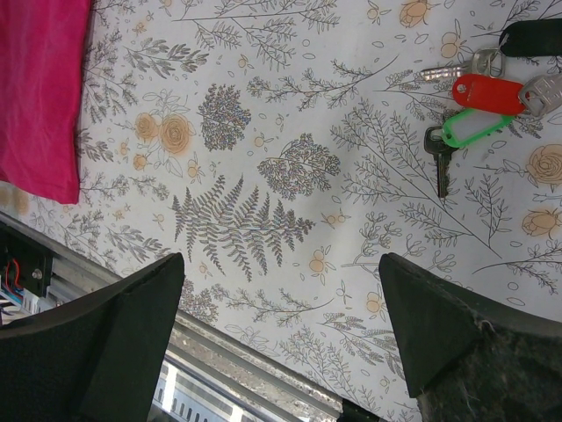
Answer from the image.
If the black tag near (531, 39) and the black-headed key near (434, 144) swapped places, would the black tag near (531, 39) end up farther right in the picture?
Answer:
No.
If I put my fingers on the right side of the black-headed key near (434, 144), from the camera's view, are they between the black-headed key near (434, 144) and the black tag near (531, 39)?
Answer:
Yes.
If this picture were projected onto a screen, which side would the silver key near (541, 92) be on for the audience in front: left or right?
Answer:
Right.
